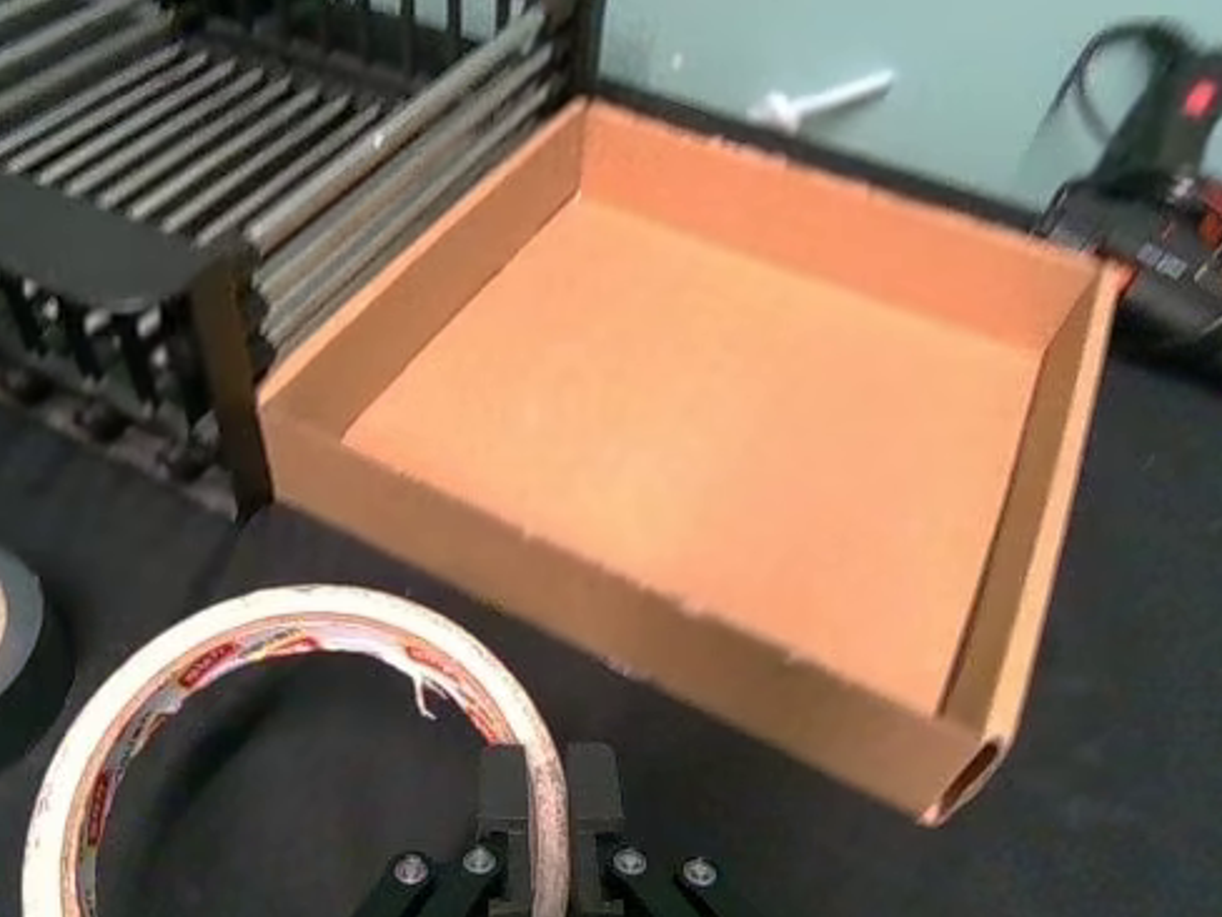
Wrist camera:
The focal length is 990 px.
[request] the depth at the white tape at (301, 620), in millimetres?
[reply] 193 millimetres.
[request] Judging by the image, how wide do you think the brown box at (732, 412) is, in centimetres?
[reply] Just about 20.3 centimetres.
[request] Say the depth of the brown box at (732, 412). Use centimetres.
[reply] Maybe 32.6 centimetres.
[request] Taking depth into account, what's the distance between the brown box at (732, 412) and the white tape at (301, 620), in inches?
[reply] Straight line: 7.1 inches.
